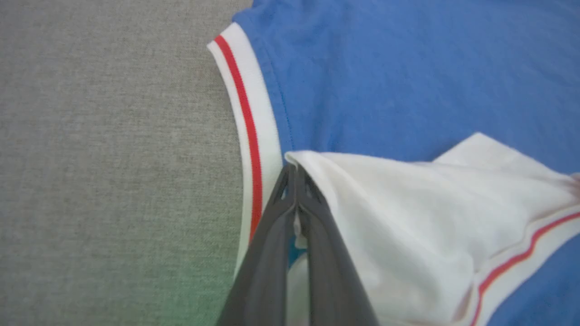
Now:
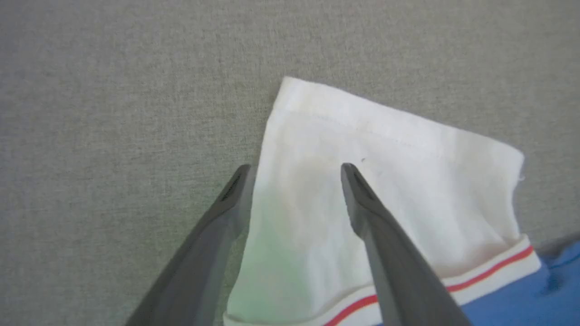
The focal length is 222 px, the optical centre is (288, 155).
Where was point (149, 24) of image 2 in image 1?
out of view
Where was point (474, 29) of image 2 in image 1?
out of view
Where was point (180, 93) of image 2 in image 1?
out of view
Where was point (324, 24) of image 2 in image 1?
out of view
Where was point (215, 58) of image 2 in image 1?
out of view
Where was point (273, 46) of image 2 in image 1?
out of view
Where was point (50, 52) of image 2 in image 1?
out of view
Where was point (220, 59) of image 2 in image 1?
out of view
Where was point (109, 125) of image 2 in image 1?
out of view
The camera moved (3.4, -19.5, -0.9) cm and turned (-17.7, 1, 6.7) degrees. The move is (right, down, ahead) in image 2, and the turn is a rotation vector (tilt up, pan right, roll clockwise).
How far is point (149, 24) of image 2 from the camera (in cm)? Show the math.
Match in image 1: out of view, so can't triangulate
Depth ≈ 12.4 cm
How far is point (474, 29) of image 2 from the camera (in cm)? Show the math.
Match in image 1: out of view, so can't triangulate
Depth ≈ 12.9 cm
